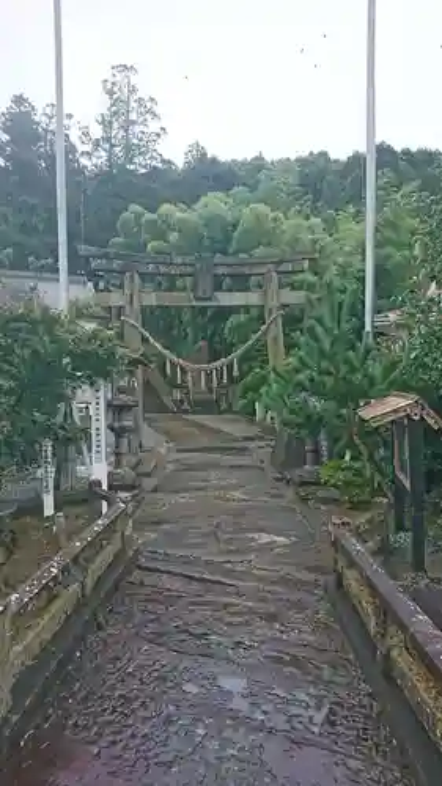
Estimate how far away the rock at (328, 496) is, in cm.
1242.2
